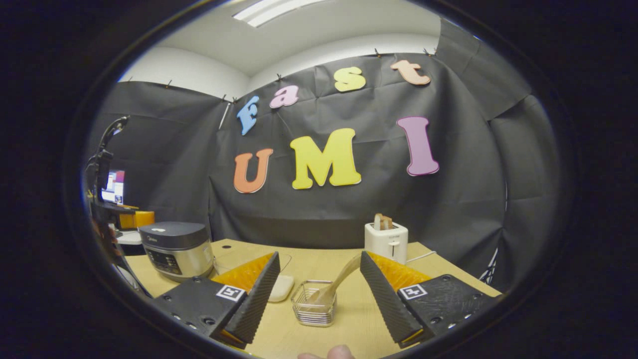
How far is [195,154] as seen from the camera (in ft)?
3.324

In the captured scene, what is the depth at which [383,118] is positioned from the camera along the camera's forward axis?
0.663m

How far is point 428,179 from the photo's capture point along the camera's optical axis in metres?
0.583

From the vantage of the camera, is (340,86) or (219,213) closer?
(340,86)

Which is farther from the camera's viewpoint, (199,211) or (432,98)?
(199,211)

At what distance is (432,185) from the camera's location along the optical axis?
582mm

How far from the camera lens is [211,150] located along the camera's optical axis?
1.117 m

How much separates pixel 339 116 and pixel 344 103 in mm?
105

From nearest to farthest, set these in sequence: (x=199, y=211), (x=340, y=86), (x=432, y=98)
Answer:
(x=432, y=98) < (x=340, y=86) < (x=199, y=211)

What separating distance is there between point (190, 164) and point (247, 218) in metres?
0.719

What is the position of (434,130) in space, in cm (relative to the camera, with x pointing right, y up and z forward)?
(54.1, 32.9, 54.9)

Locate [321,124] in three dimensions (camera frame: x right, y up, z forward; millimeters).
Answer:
(30, 423, 809)

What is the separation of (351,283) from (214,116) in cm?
168.1

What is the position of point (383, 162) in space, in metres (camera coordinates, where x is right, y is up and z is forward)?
(0.289, 0.157, 0.651)

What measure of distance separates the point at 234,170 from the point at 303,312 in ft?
3.605

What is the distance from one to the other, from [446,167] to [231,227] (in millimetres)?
1320

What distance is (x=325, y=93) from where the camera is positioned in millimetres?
832

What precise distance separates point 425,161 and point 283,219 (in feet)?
2.477

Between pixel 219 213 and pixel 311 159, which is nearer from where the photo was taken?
pixel 311 159

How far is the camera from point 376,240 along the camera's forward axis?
18.81 inches

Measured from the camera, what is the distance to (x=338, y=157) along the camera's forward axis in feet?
2.446

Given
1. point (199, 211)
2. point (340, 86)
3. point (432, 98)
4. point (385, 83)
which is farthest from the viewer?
point (199, 211)

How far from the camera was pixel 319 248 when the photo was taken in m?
0.799
